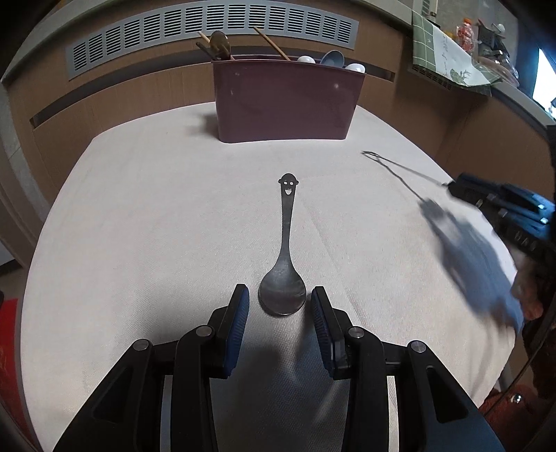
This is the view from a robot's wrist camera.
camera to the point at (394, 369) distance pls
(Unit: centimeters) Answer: 6.2
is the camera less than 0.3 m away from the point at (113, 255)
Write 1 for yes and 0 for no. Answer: 1
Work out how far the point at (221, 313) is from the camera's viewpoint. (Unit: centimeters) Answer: 9.4
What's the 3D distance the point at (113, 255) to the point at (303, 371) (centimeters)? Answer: 15.8
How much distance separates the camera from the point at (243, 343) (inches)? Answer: 4.2
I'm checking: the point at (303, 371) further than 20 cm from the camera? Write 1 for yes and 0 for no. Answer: 0
